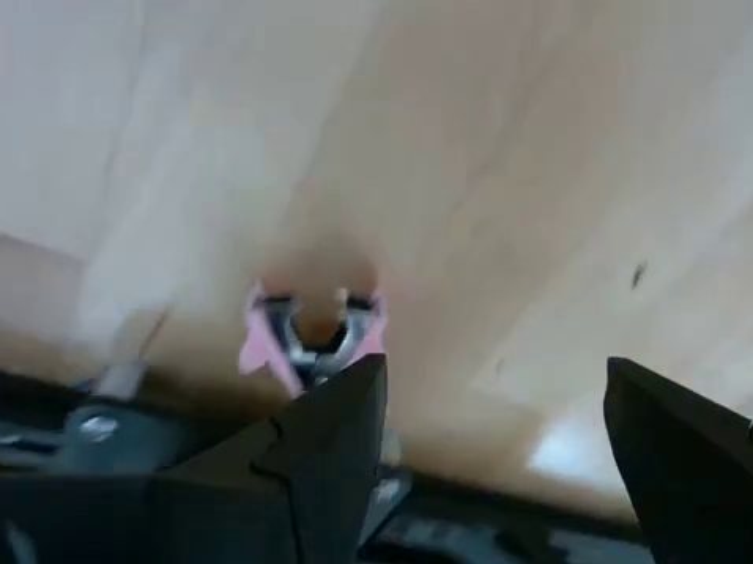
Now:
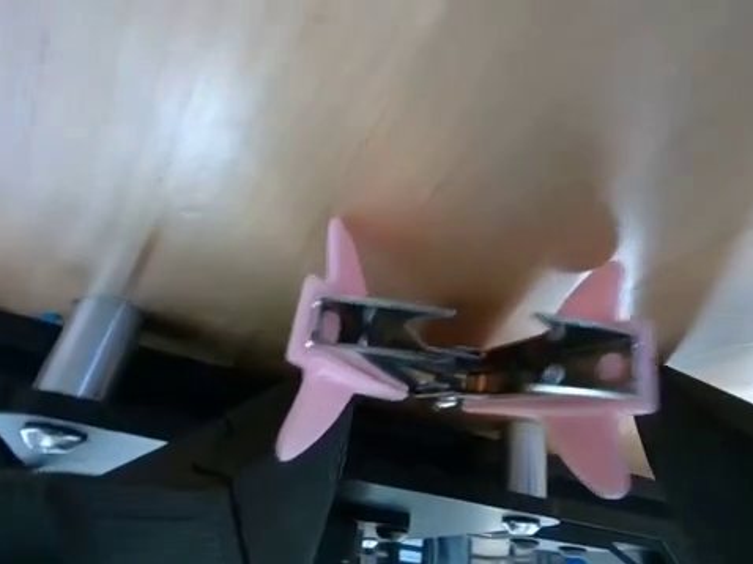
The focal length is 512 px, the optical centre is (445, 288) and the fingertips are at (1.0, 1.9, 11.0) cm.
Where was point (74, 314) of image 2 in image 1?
[106, 374]
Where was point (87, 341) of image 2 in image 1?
[119, 384]
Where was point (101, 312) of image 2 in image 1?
[126, 369]
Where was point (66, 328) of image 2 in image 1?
[101, 382]
